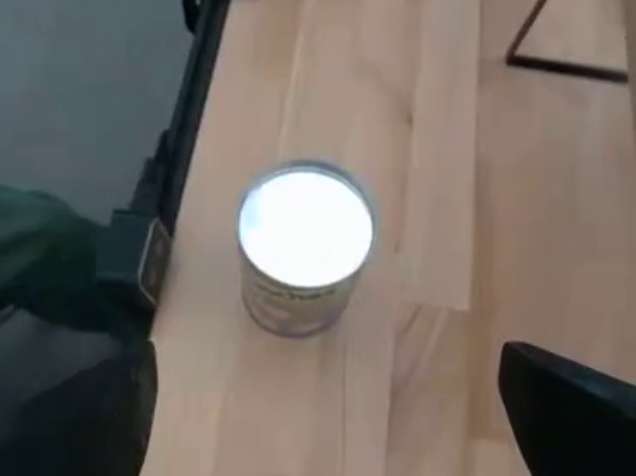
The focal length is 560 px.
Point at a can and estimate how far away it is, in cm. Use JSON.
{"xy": [306, 222], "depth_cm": 26.7}
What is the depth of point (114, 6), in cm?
146.9
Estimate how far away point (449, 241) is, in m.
0.370
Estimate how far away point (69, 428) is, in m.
0.071
